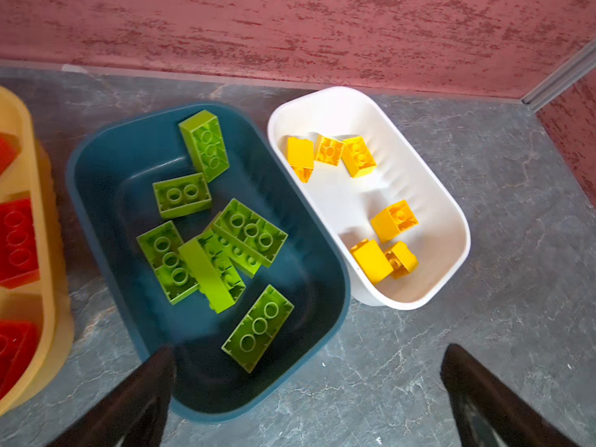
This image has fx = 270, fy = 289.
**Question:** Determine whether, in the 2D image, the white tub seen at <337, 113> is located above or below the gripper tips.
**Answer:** Above.

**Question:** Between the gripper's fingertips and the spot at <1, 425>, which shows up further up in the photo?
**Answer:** The gripper's fingertips.

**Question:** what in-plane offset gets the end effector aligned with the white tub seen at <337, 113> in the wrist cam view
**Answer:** Right: 1.7 in, up: 1.1 in.

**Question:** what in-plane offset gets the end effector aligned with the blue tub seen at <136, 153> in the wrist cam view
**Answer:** Left: 6.6 in, up: 0.4 in.

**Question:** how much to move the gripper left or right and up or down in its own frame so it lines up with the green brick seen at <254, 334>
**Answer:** Left: 1.8 in, down: 4.6 in.

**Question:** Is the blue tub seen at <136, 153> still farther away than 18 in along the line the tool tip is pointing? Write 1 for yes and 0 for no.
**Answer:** 0

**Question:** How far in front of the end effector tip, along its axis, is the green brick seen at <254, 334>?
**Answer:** 4.3 in.

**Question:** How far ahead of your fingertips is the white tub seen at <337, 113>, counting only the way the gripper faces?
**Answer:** 12.7 in.

